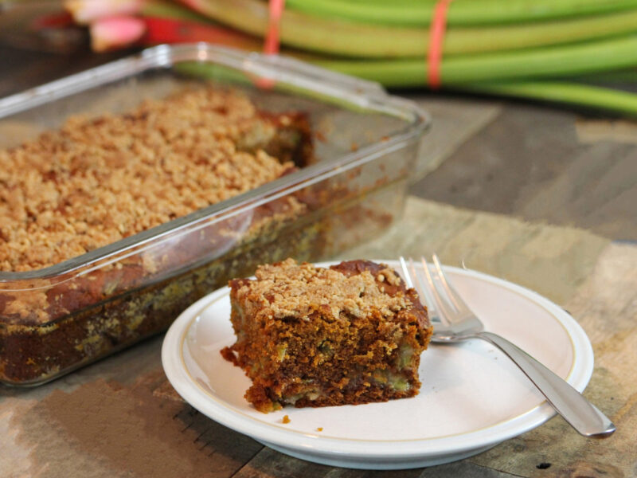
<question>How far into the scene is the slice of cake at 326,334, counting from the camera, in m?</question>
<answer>0.49 m</answer>
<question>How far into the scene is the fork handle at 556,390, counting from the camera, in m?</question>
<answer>0.47 m</answer>
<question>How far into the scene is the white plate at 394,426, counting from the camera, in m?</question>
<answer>0.48 m</answer>
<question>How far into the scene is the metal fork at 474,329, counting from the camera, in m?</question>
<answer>0.53 m</answer>
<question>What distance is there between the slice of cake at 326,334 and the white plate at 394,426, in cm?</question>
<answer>5 cm</answer>
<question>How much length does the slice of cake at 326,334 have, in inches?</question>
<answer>3 in</answer>
